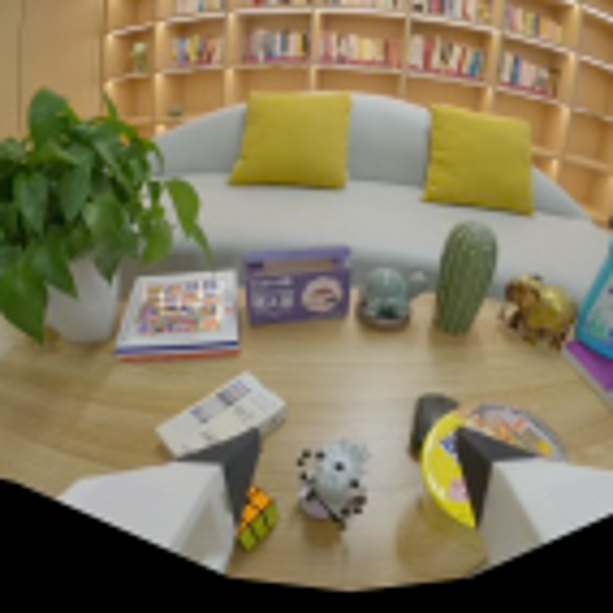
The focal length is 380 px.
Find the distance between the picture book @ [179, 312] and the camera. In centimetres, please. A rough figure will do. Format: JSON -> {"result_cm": 57}
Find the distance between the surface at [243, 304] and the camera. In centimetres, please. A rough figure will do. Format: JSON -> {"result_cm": 63}
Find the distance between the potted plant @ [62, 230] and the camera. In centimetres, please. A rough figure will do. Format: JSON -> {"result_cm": 37}
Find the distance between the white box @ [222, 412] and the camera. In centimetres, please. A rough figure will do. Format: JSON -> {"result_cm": 42}
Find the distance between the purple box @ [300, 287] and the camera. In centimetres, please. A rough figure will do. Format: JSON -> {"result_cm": 56}
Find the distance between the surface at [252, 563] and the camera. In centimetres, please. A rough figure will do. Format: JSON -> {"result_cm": 30}
